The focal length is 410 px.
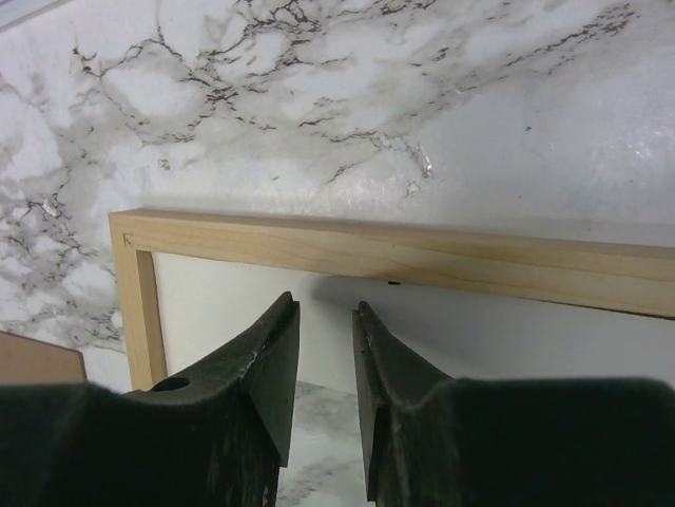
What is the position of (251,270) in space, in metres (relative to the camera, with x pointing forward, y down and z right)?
(0.172, 0.006, -0.037)

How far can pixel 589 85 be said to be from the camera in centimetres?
11.4

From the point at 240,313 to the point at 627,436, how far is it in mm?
163

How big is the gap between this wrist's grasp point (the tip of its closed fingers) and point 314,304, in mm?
16

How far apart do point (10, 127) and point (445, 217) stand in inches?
9.32

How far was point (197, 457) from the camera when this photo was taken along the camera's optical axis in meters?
0.06

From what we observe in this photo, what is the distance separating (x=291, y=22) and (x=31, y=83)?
0.502 feet

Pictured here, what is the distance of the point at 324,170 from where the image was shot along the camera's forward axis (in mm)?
152

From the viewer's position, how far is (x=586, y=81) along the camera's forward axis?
114 mm

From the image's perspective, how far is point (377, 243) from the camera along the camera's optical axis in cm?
13.8

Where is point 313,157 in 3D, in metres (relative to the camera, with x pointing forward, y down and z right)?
(0.153, -0.036, -0.010)

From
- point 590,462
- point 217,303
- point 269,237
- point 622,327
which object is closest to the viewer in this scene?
point 590,462

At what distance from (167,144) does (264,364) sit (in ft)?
0.42

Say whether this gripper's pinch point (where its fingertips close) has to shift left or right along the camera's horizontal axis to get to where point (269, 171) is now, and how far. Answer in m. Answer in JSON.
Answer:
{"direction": "left", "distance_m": 0.022}

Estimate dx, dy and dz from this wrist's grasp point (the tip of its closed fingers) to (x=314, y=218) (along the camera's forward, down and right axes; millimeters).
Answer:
(9, -34, -4)

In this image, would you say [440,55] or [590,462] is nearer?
[590,462]

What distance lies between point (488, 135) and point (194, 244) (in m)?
0.12

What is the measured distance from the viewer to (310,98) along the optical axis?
14.8 centimetres

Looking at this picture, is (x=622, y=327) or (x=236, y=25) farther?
(x=236, y=25)

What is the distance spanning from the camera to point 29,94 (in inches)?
8.25

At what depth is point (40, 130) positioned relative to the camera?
0.696 ft

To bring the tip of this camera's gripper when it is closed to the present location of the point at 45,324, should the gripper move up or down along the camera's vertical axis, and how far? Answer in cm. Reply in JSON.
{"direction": "down", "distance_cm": 2.2}

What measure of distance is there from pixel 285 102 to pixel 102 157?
0.10 m

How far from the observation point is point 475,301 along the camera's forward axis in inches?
5.45

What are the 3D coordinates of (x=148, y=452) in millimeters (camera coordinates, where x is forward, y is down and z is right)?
(45, 21, -21)

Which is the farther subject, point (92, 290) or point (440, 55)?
point (92, 290)

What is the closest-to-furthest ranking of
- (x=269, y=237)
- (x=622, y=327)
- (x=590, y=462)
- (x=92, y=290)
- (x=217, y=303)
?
(x=590, y=462), (x=622, y=327), (x=269, y=237), (x=217, y=303), (x=92, y=290)
